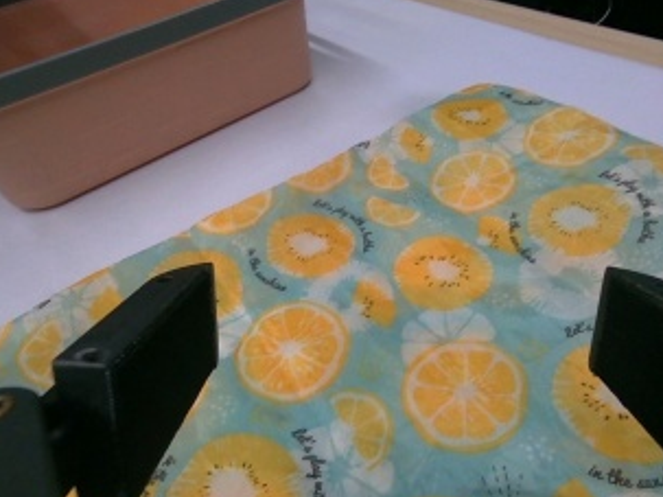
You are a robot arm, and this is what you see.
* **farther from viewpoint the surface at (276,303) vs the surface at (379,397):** The surface at (276,303)
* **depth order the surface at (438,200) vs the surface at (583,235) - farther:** The surface at (438,200)
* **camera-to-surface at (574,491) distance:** 6.3 inches
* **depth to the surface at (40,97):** 11.0 inches
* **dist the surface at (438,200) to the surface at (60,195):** 9.8 inches
